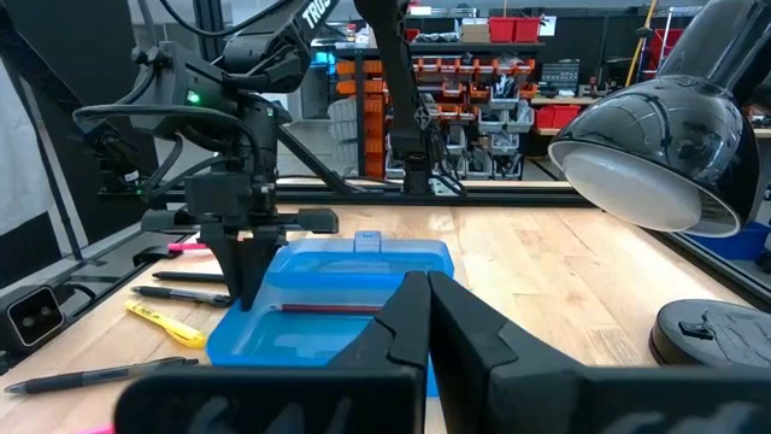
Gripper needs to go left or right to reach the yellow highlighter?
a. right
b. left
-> b
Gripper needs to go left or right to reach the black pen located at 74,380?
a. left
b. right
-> a
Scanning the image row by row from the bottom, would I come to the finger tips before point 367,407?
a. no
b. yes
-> a
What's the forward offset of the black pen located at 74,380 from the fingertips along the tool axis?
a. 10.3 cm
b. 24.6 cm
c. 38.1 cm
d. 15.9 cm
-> d
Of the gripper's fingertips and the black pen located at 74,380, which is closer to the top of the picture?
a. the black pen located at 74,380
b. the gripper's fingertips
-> b
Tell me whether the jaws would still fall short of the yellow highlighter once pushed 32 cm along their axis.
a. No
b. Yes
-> a
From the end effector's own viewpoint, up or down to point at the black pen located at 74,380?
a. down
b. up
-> a
